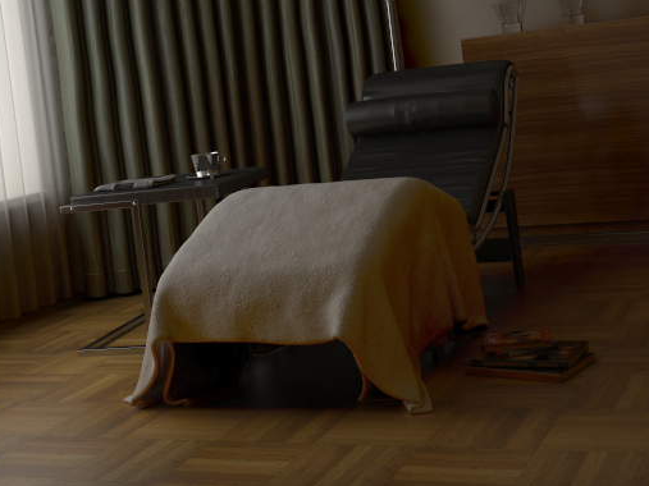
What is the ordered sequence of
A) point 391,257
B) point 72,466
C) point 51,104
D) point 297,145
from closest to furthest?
point 72,466
point 391,257
point 51,104
point 297,145

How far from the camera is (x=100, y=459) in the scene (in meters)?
2.75

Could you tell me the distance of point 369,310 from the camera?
281 centimetres

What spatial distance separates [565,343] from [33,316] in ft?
7.70

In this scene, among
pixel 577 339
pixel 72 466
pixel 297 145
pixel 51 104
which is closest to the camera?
pixel 72 466

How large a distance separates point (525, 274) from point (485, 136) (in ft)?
1.85

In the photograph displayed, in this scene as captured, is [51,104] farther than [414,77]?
Yes

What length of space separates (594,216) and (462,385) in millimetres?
1885

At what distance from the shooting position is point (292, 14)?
16.1 ft

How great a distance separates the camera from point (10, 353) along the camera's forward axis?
3979 millimetres

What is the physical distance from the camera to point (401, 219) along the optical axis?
9.86 ft

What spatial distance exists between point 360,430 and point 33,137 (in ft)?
7.56

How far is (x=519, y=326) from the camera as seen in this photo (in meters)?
3.47

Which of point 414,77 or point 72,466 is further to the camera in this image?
point 414,77

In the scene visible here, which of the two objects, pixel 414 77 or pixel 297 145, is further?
pixel 297 145

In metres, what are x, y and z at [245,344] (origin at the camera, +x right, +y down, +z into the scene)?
(-0.23, 0.29, 3.34)

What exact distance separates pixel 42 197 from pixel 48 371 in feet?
3.46

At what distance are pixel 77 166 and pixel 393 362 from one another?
226 centimetres

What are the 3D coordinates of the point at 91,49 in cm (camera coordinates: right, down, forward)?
(-95, -79, 459)

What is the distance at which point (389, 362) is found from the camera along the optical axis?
2.81m

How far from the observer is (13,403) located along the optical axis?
3.34 meters

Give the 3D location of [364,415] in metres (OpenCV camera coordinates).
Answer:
(0.10, 0.41, 2.82)

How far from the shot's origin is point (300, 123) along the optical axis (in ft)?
16.4
